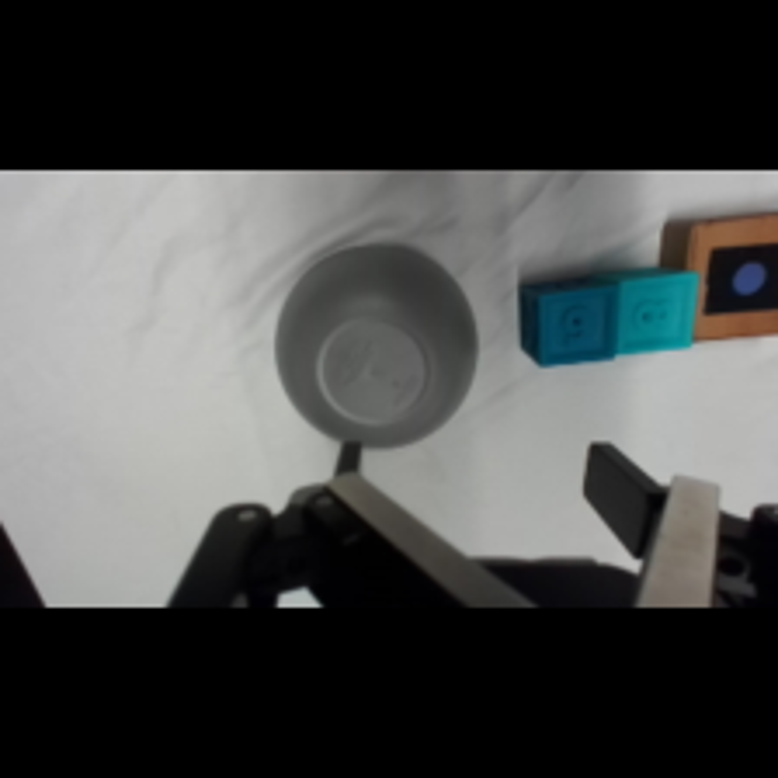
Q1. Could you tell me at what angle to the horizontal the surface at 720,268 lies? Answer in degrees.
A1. About 1°.

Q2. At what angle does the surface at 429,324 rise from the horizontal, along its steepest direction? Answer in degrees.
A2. About 44°.

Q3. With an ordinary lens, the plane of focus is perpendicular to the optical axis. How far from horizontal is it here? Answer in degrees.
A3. About 19°.

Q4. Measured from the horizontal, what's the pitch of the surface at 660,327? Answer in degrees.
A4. About 4°.

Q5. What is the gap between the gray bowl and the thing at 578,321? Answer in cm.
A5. About 3.8 centimetres.

